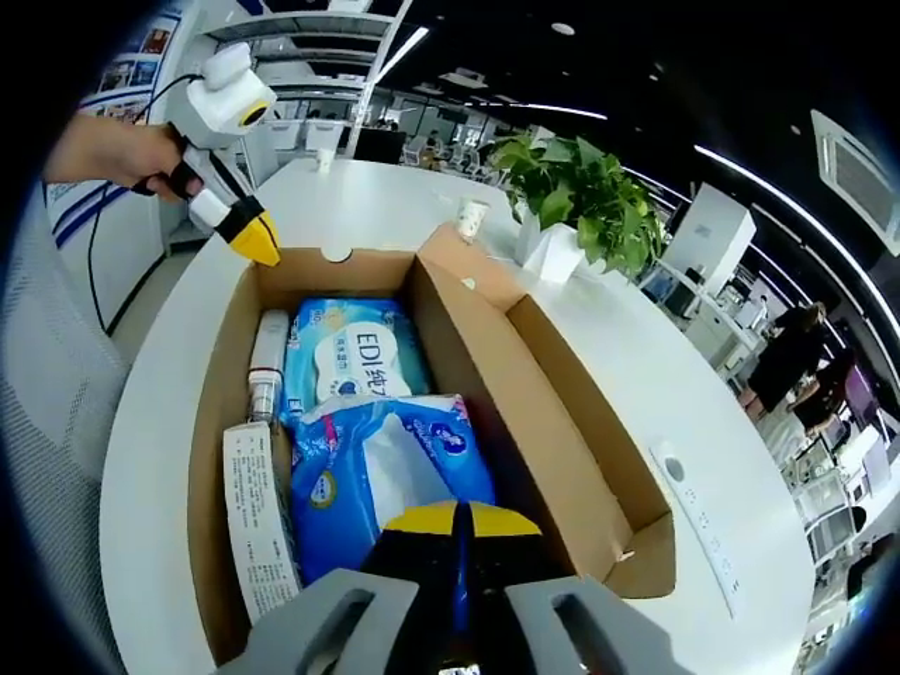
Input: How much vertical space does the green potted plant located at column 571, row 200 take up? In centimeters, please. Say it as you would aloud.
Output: Twenty-seven centimetres
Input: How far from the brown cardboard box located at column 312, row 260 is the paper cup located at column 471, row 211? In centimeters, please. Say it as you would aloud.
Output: Forty-seven centimetres
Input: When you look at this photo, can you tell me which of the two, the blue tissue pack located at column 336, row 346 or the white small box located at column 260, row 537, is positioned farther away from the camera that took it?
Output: The blue tissue pack
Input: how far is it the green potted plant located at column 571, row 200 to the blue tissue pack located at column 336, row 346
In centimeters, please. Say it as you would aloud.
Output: Forty-five centimetres
